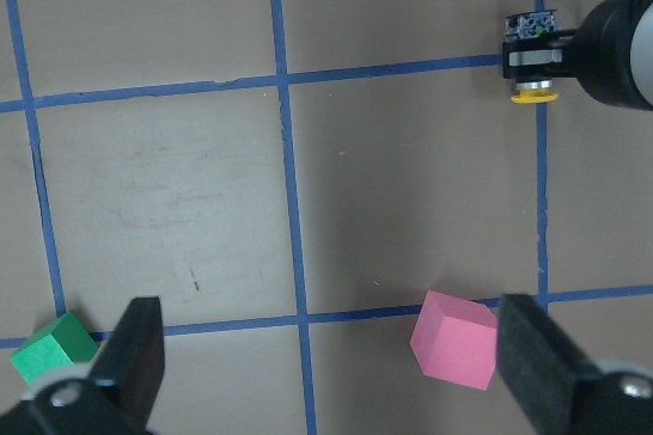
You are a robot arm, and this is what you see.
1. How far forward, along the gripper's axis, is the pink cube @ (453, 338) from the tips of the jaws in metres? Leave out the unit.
0.306
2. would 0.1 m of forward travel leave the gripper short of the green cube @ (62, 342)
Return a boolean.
True
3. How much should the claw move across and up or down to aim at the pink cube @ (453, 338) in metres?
right by 0.126 / down by 0.176
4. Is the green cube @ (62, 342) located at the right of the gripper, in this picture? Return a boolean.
False
